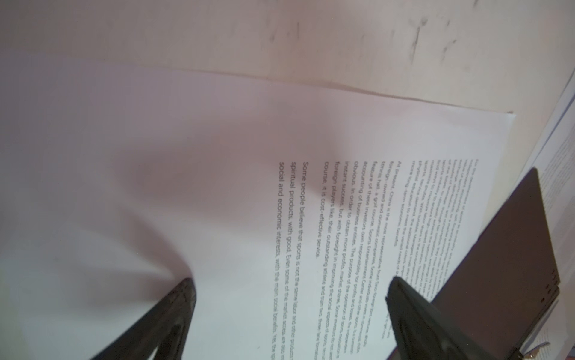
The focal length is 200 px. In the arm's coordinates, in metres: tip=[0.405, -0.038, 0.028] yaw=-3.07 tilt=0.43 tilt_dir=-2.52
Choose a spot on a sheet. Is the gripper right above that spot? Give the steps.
Sheet: pixel (288, 193)
Going straight down, the gripper lands at: (274, 265)
Offset right in the picture ≈ 0.009 m
Offset up in the picture ≈ 0.038 m
Picture right, in the arm's axes = (cos(yaw), sin(yaw)) = (cos(-3.07), sin(-3.07)) = (-0.997, -0.072)
Picture up, in the arm's axes = (-sin(yaw), cos(yaw)) = (0.072, -0.997)
Move = offset right * picture right + offset up * picture up = 0.009 * (-0.997, -0.072) + 0.038 * (0.072, -0.997) = (-0.006, -0.039) m
New position = tip + move = (0.405, -0.038) + (-0.006, -0.039) = (0.399, -0.077) m
Distance to move = sqrt((-0.006)^2 + (-0.039)^2) = 0.039 m
Lined up (within 0.02 m)? 0.039 >= 0.02, so no
